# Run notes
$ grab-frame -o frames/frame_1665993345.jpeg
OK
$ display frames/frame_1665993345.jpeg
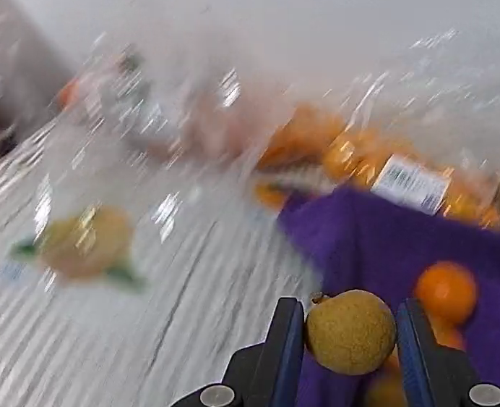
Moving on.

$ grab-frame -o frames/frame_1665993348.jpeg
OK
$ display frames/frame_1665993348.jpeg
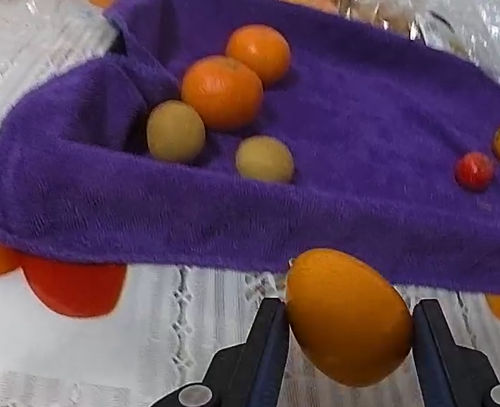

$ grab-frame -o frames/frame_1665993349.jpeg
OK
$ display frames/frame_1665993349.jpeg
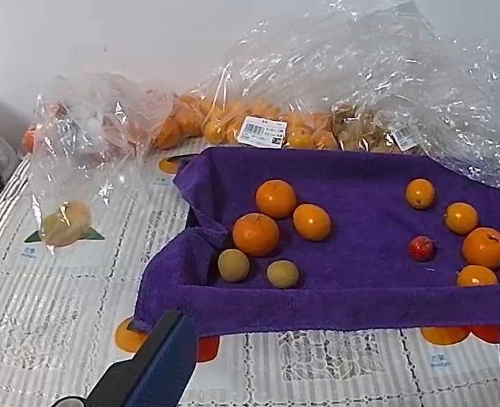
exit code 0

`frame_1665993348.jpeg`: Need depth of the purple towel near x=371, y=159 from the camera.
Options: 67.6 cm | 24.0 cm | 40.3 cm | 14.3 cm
24.0 cm
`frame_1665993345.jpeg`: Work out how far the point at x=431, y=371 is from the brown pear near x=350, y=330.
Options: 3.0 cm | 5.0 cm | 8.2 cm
3.0 cm
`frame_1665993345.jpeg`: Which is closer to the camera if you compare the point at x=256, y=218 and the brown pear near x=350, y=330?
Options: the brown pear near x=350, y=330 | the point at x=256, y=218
the brown pear near x=350, y=330
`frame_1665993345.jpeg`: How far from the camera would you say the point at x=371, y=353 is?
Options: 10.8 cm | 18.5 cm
10.8 cm
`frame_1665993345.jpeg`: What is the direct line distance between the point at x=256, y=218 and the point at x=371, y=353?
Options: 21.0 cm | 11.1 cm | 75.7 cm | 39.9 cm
21.0 cm
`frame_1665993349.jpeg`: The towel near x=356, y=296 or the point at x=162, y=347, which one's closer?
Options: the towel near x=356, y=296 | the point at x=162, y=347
the point at x=162, y=347
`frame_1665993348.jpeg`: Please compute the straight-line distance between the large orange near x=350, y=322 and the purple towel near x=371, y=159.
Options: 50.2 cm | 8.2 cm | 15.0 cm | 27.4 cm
15.0 cm
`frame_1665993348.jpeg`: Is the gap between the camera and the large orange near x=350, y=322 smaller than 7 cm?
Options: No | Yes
No
